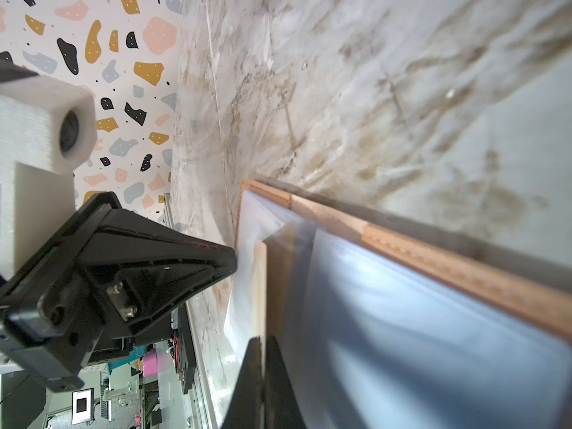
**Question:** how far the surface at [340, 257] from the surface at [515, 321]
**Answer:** About 4.5 centimetres

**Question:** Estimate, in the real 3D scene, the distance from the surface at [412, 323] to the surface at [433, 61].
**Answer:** About 6.4 centimetres

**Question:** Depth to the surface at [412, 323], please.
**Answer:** About 6.6 centimetres

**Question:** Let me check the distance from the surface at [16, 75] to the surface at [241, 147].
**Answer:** About 11.6 centimetres

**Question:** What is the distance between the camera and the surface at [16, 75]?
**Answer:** About 8.0 centimetres

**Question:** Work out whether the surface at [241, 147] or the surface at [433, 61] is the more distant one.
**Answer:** The surface at [241, 147]

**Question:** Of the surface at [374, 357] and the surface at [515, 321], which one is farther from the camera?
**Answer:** The surface at [374, 357]

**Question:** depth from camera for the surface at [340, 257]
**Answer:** About 8.8 centimetres

